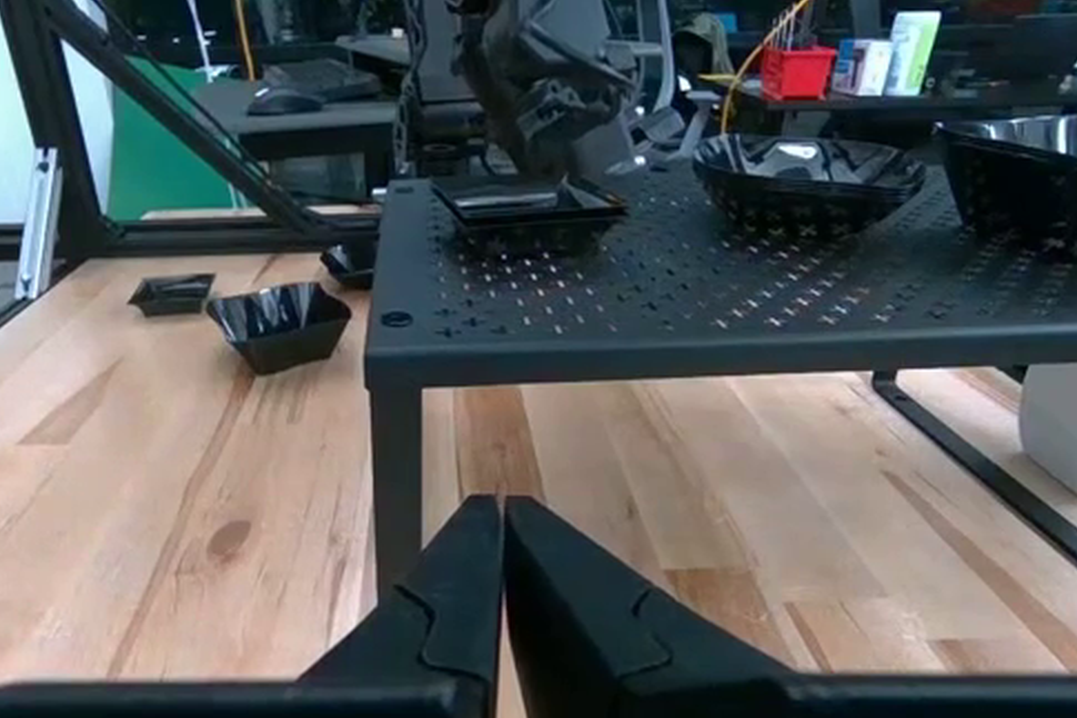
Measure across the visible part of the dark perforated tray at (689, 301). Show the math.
True size ≈ 23.3 cm
Opposite edges: (377, 283), (1042, 256)
Size in the image = √((1042 − 377)² + (283 − 256)²) = 666 px
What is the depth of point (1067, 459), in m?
0.35
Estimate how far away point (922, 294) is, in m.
0.22
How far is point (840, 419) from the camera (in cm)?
42.1
